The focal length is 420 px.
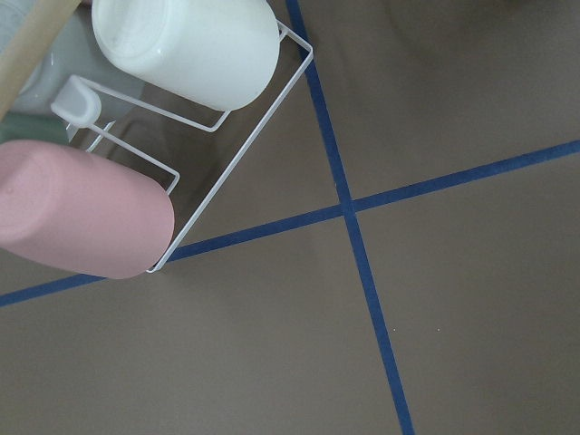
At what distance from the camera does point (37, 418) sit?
37.8 centimetres

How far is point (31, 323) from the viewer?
37.5cm

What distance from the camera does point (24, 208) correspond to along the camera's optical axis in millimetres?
203

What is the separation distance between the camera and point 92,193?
0.745ft

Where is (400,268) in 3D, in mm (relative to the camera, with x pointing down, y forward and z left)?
(40, 344, -89)

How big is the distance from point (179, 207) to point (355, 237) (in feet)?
0.49

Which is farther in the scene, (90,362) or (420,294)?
(90,362)

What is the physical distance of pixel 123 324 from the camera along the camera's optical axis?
0.37 m

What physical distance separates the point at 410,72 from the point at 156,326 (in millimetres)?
299

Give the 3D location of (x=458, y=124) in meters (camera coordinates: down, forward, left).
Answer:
(-0.076, 0.335, -0.133)

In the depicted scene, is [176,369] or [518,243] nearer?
[518,243]

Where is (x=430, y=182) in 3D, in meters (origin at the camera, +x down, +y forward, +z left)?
(-0.030, 0.339, -0.112)

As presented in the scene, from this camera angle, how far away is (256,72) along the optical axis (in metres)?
0.25

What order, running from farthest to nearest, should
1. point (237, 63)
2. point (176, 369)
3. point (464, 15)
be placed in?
point (176, 369) > point (464, 15) > point (237, 63)

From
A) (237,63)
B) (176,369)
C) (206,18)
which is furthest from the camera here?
(176,369)

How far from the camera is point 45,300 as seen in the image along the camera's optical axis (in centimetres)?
37.2

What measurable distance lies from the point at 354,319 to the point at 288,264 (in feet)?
0.23

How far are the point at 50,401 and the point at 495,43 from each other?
19.06 inches

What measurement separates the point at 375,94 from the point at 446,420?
10.70 inches

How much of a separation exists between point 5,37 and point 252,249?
21.9 centimetres

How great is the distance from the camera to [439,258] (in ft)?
1.12

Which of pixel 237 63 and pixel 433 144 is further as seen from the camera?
pixel 433 144

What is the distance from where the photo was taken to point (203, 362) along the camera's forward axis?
1.187 ft
